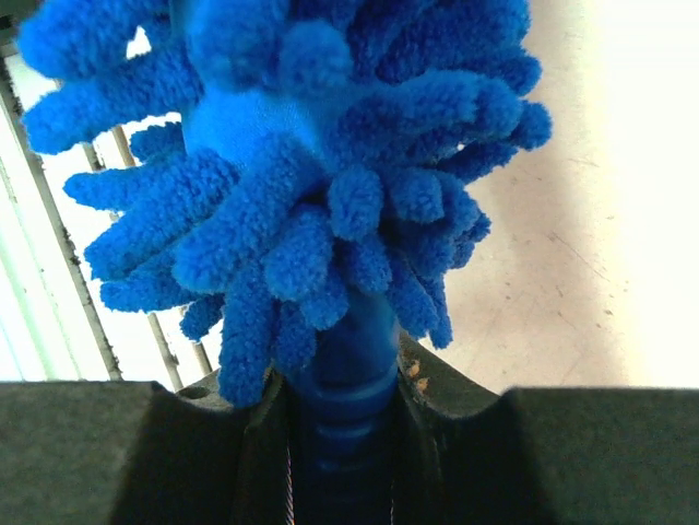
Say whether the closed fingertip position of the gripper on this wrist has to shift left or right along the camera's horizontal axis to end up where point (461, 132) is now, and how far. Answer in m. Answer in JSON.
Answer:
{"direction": "right", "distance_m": 0.020}

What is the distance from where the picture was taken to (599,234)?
0.245 m

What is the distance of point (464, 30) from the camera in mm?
71

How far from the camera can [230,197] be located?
66 millimetres

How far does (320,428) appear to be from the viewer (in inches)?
3.63

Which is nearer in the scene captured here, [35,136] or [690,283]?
[35,136]

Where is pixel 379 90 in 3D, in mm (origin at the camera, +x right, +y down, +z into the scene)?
(5, -28, 69)

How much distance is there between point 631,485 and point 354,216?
4.8cm

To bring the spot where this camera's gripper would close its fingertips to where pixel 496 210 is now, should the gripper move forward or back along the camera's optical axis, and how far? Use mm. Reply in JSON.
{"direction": "forward", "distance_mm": 92}

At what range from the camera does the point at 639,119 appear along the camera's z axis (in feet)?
0.801

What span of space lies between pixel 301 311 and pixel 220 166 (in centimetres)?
2.7

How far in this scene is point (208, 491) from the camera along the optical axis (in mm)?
50

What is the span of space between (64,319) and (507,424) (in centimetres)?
25.4

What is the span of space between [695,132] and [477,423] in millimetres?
290

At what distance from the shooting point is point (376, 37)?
68 mm

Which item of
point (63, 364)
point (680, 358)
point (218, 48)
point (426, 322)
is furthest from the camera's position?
point (680, 358)

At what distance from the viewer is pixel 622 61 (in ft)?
0.796

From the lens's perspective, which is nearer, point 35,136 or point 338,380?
point 35,136

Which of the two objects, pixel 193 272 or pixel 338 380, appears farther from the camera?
pixel 338 380

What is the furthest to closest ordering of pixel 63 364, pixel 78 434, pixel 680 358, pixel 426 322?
pixel 680 358
pixel 63 364
pixel 426 322
pixel 78 434

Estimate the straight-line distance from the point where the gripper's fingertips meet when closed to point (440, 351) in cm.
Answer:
11.1

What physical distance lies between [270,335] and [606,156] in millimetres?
244

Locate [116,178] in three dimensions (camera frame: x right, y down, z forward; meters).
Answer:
(-0.043, -0.016, 0.080)

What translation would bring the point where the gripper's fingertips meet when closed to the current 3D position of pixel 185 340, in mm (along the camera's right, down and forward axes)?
(-87, 22, 83)

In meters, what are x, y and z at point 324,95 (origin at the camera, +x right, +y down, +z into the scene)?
(-0.004, -0.026, 0.065)

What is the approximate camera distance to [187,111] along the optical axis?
0.068m

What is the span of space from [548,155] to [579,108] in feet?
0.106
